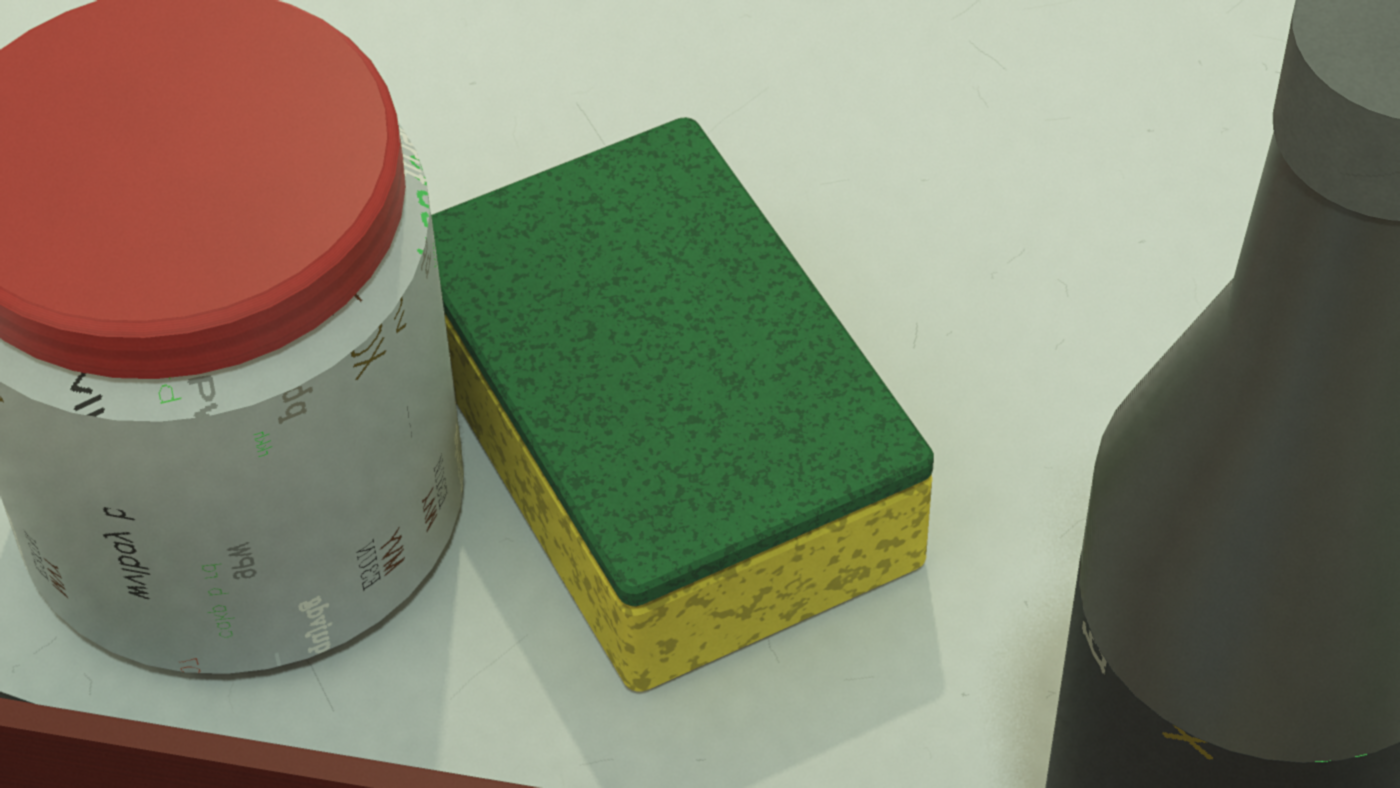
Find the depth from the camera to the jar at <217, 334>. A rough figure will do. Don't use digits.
forty-nine centimetres
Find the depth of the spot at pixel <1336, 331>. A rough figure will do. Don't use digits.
thirty-seven centimetres
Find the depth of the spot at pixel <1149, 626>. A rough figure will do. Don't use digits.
forty-one centimetres
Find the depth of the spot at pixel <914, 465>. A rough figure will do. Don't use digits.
fifty-five centimetres
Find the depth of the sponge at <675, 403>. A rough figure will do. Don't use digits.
fifty-six centimetres
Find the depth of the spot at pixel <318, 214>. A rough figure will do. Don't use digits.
fifty centimetres
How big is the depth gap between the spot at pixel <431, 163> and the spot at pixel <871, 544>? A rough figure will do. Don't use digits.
nine centimetres
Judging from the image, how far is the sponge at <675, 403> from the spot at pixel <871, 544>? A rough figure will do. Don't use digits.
five centimetres
